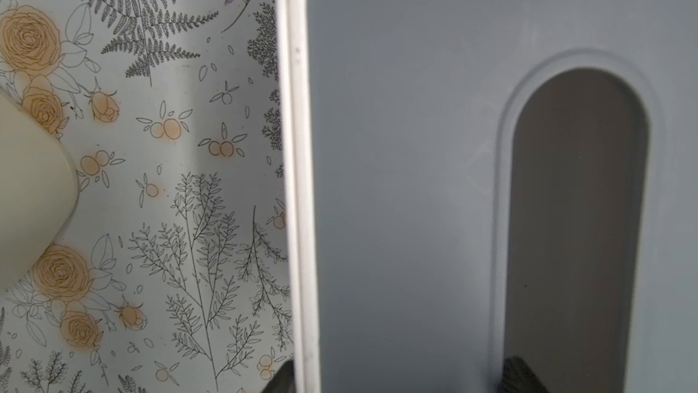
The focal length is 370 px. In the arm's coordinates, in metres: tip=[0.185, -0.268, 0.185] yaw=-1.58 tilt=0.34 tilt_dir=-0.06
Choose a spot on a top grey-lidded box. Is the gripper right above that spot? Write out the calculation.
Top grey-lidded box: pixel (446, 0)
Going straight down, the gripper lands at: (398, 374)
Offset right in the image ≈ 0.008 m
Offset up in the image ≈ 0.081 m
Image right, in the arm's axes = (cos(yaw), sin(yaw)) = (cos(-1.58), sin(-1.58)) = (-0.009, -1.000)
Image up, in the arm's axes = (-sin(yaw), cos(yaw)) = (1.000, -0.009)
Move = offset right × image right + offset up × image up = 0.008 × (-0.009, -1.000) + 0.081 × (1.000, -0.009) = (0.081, -0.009) m
New position = tip + move = (0.185, -0.268) + (0.081, -0.009) = (0.266, -0.277) m
Length of the move = √(0.081² + (-0.009)²) = 0.081 m
Lined up (within 0.02 m)? 0.081 ≥ 0.02, so no
